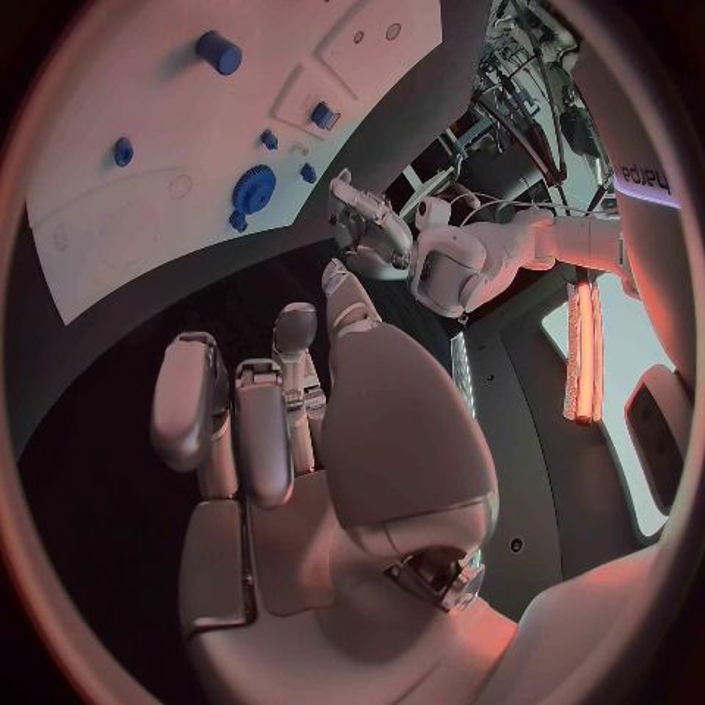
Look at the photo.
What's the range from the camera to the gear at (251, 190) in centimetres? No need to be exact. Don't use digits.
Nineteen centimetres.
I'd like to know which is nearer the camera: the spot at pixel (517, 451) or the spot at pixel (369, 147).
The spot at pixel (369, 147).
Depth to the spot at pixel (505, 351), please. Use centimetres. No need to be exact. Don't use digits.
One hundred seventy-five centimetres.
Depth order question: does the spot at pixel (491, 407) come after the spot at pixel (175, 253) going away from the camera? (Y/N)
Y.
